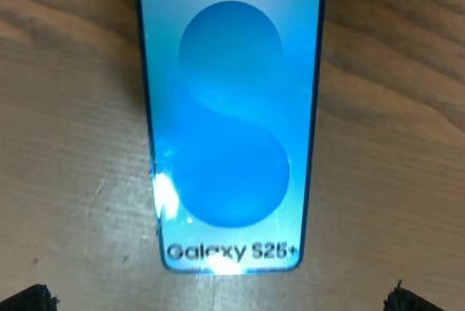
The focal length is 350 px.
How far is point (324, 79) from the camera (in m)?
0.159
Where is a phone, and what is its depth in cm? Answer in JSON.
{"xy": [232, 41], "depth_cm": 14.3}
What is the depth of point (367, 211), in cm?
18.5
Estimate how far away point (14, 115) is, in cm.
16.0
